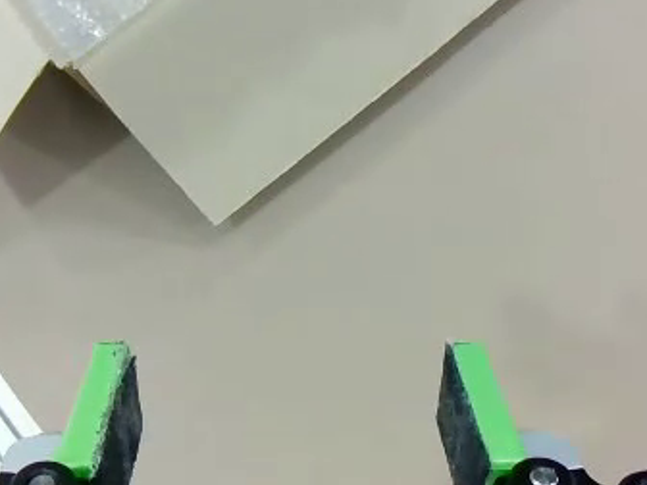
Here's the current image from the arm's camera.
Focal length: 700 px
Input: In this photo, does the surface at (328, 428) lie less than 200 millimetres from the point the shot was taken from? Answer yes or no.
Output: No
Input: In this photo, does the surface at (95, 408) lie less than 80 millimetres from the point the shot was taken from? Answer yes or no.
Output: No
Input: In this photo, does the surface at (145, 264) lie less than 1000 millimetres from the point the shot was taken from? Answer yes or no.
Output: Yes
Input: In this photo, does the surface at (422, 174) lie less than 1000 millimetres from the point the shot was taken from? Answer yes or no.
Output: Yes
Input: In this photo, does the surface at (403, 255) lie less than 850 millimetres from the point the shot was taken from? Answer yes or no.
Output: Yes
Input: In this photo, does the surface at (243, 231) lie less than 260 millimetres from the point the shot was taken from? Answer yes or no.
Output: No
